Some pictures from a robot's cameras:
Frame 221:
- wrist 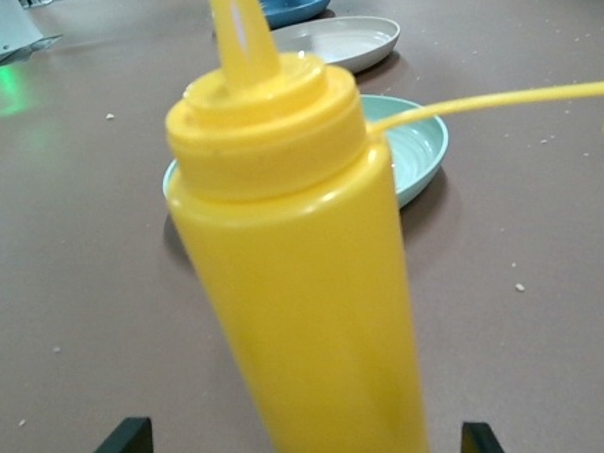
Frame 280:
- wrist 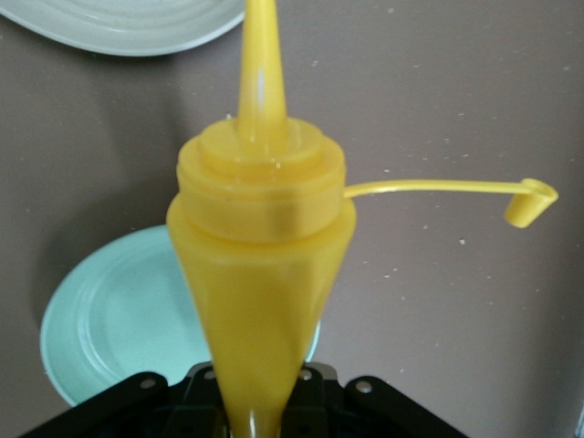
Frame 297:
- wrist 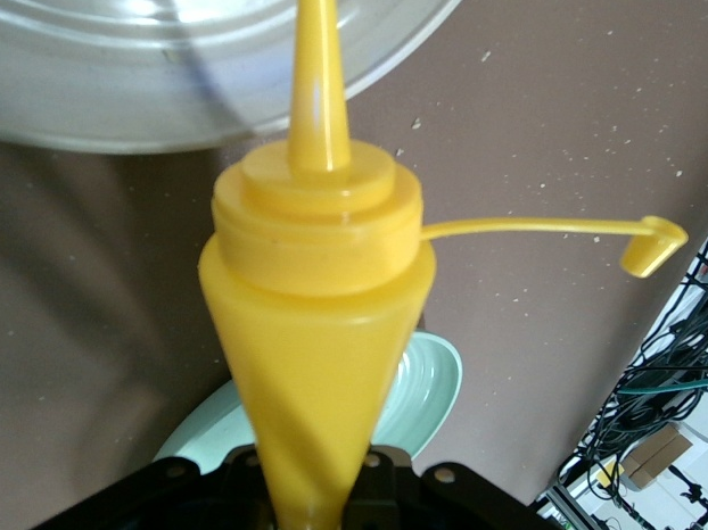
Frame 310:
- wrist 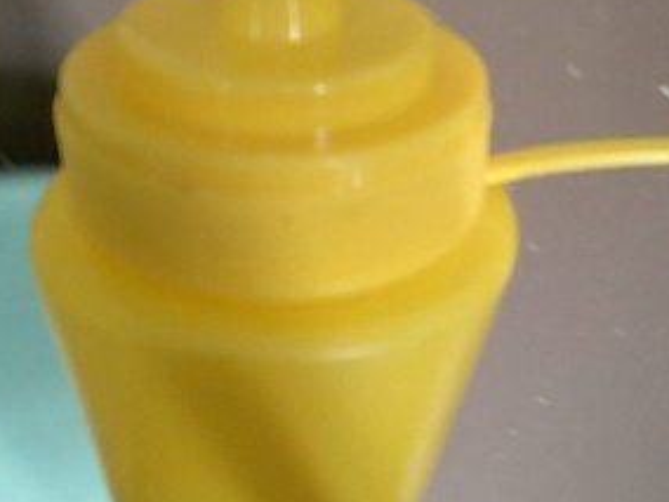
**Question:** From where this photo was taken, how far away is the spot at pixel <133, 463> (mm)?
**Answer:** 88 mm

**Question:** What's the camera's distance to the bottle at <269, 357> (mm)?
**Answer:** 79 mm

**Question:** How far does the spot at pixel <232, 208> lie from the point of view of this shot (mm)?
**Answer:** 74 mm

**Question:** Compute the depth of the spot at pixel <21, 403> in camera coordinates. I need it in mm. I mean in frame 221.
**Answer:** 261 mm

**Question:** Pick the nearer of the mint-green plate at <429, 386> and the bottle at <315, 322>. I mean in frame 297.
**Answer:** the bottle

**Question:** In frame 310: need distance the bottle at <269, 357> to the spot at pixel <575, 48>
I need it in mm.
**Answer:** 260 mm

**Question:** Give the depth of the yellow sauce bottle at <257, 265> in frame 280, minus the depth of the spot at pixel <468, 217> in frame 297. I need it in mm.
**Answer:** -113 mm

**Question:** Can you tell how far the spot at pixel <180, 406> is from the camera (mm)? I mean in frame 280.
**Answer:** 95 mm

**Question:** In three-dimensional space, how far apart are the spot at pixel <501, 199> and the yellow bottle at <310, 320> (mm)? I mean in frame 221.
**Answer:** 251 mm

